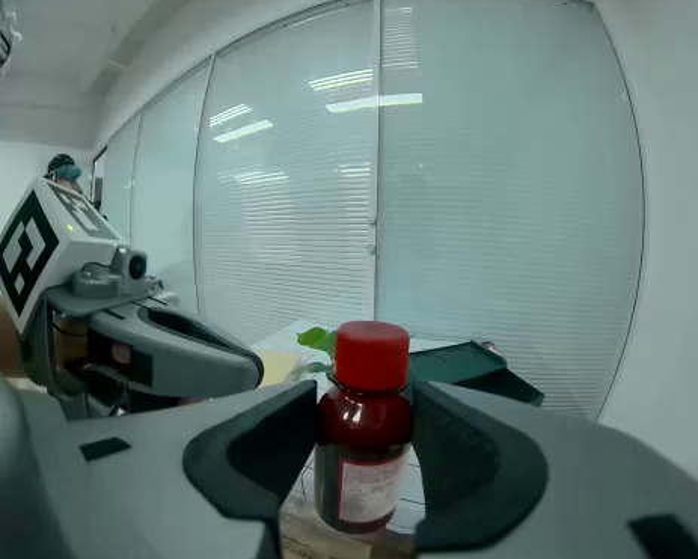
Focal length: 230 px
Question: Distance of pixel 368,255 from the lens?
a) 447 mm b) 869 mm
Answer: b)

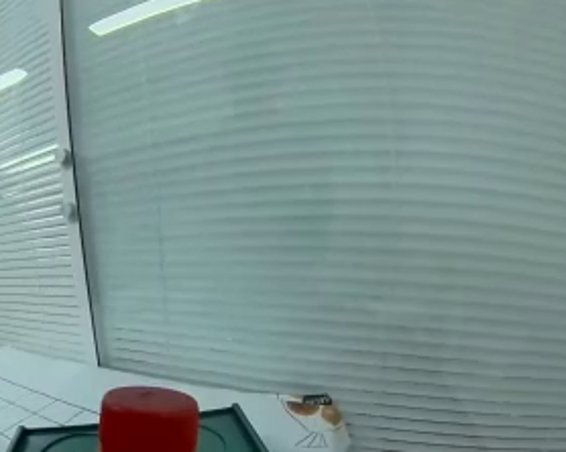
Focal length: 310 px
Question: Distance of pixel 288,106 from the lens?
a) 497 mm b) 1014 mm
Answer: a)

